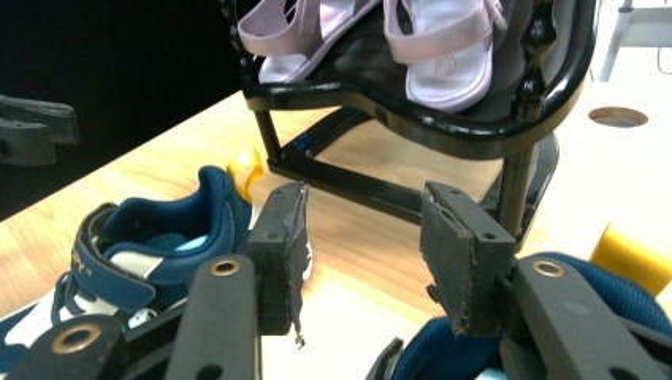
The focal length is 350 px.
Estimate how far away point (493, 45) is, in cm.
22.9
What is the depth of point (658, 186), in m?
0.273
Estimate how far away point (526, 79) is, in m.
0.178
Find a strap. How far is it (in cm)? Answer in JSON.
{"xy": [110, 282], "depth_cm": 18.4}
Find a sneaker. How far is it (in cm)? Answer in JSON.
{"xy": [132, 284], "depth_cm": 18.5}
